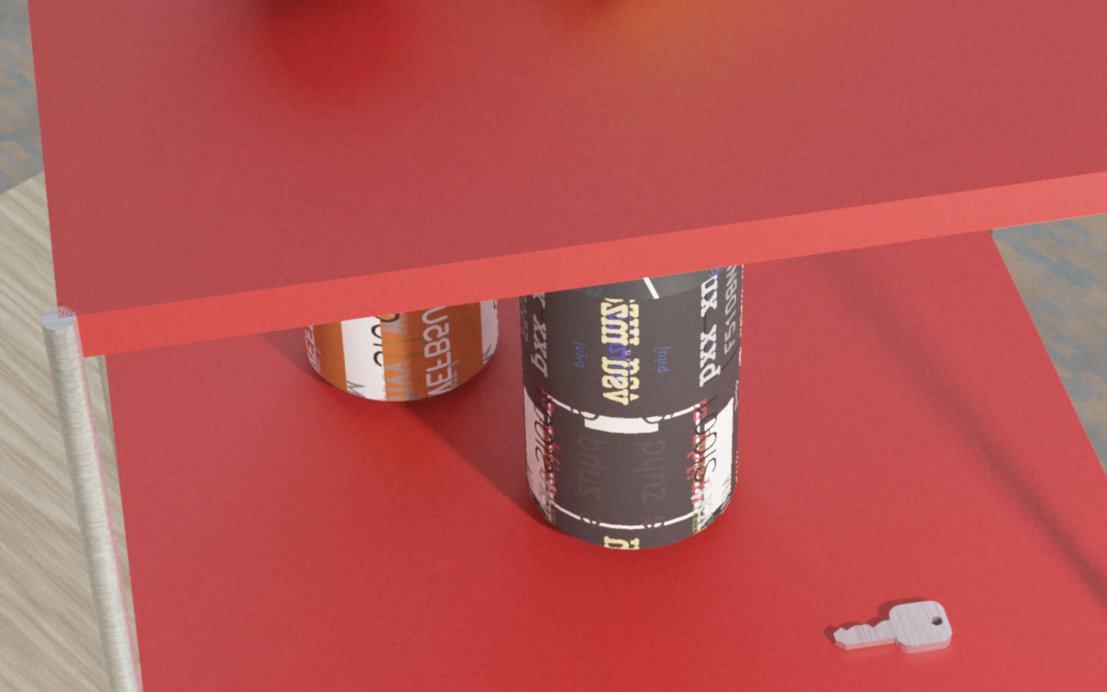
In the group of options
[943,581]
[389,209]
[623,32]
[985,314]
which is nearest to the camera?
[389,209]

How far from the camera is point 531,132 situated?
752 millimetres

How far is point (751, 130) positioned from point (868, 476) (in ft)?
0.944

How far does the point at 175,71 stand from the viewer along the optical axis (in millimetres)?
775

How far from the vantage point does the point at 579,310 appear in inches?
36.00

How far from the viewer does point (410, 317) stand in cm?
101.3

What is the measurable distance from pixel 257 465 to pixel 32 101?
178.2 centimetres

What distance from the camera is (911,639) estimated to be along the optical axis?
0.951 m

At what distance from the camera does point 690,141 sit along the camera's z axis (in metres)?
0.748

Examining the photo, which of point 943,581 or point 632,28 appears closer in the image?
point 632,28

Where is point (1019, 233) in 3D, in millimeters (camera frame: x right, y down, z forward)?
(414, -100, 2567)

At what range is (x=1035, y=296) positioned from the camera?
8.213 ft

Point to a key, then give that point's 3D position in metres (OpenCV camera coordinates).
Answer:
(902, 630), at (0.115, 0.094, 0.954)

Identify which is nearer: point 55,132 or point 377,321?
point 55,132

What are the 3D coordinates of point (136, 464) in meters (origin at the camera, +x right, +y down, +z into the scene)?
(-0.148, 0.042, 1.025)

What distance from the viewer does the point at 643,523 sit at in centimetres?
97.3

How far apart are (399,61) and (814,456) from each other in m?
0.302

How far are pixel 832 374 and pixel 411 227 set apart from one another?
358 millimetres
